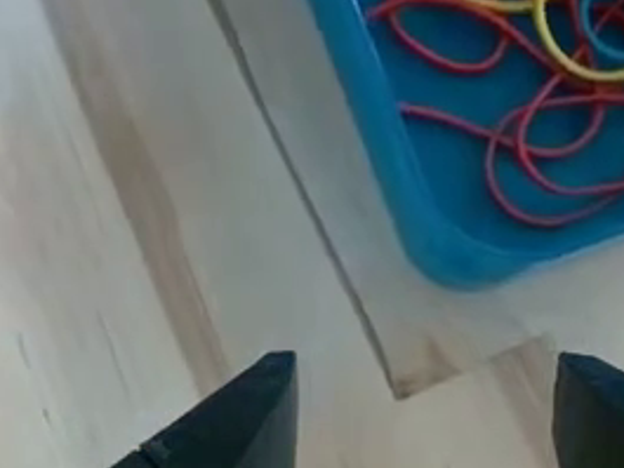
Tell which is farther away: the point at [380, 90] or the point at [274, 172].
[a] the point at [380, 90]
[b] the point at [274, 172]
Answer: b
I'd like the distance from the camera to the point at [415, 302].
[a] 20 cm
[b] 11 cm
Answer: a
I'd like the distance from the camera to the point at [34, 156].
[a] 12 cm
[b] 21 cm
[c] 35 cm
Answer: b
So how far away from us is the point at [370, 179] in this picture?
[a] 21 cm
[b] 14 cm
Answer: a
